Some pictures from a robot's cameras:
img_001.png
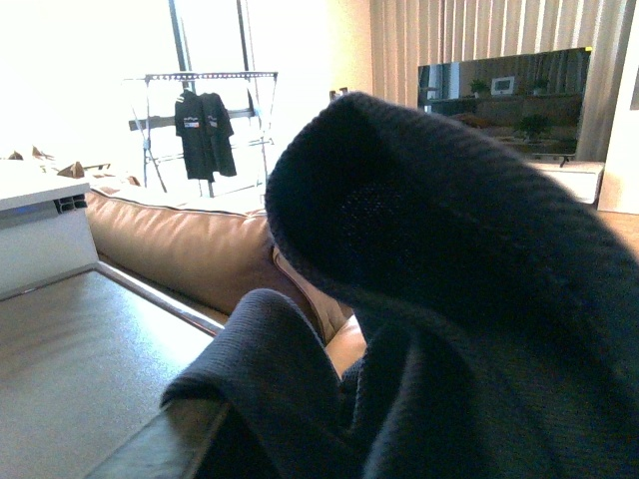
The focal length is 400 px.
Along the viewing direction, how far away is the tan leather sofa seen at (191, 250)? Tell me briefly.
Looks like 62.8 cm.

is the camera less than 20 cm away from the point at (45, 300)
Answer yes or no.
No

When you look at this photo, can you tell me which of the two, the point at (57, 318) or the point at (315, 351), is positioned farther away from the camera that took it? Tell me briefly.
It would be the point at (57, 318).

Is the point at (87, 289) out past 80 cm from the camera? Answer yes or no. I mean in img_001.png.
No

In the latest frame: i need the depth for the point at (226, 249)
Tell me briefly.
About 59.1 cm from the camera.

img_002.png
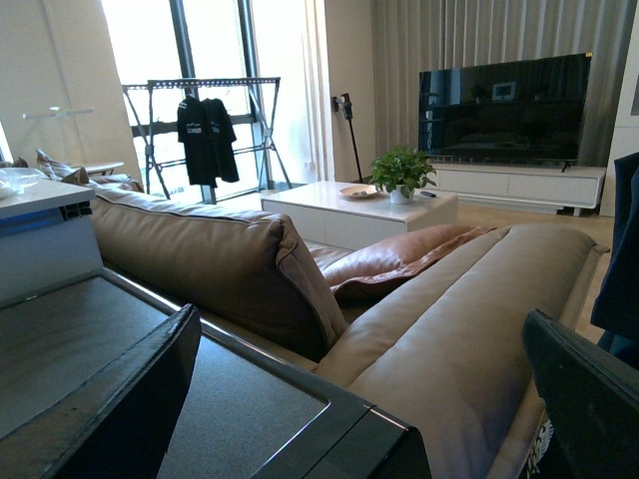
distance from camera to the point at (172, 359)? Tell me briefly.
About 8.2 cm.

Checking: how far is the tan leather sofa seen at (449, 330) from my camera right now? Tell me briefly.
Approximately 59.1 cm.

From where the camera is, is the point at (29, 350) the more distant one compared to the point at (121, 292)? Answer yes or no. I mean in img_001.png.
No

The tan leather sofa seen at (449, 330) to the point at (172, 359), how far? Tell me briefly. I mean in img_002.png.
Around 56.6 cm, point to point.

